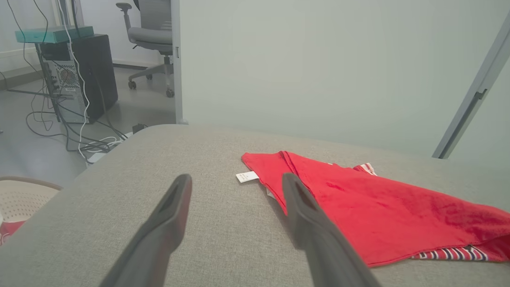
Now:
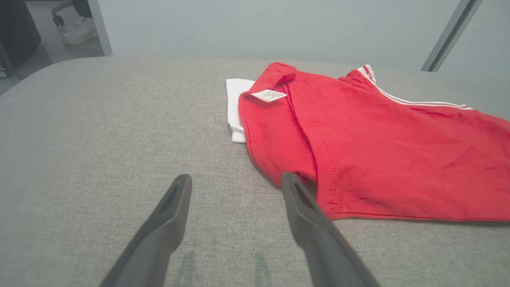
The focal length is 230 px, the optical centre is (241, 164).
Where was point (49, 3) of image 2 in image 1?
[125, 70]
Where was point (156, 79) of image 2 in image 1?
[229, 145]
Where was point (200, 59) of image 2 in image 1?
[256, 134]
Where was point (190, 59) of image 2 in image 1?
[249, 134]
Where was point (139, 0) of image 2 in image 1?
[211, 86]
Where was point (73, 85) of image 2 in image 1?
[177, 143]
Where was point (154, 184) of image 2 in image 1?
[235, 206]
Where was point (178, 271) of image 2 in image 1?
[250, 251]
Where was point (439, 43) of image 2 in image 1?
[447, 133]
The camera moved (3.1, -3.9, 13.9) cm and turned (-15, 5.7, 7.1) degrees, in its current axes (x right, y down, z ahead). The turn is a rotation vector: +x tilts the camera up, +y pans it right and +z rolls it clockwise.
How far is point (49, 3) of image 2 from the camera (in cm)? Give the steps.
Match in image 1: (125, 70)
Lens distortion: too large to triangulate
Estimated depth ≈ 213.9 cm
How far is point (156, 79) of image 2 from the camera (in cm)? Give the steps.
Match in image 1: (229, 145)
Lens distortion: small
Without the rotation = (229, 145) rotated by (15, -5.7, -7.1) degrees = (198, 84)
Shift in x = 198 - 156 = 42 px
Pixels from centre = 198 - 241 = -43 px
Depth = (focal length · move right - pixels from centre · move ahead) / shift = (230 · 3.1 - (-43) · 13.9) / 42 = (713 - (-597.7)) / 42 = 1310.7 / 42 = 31.2 cm
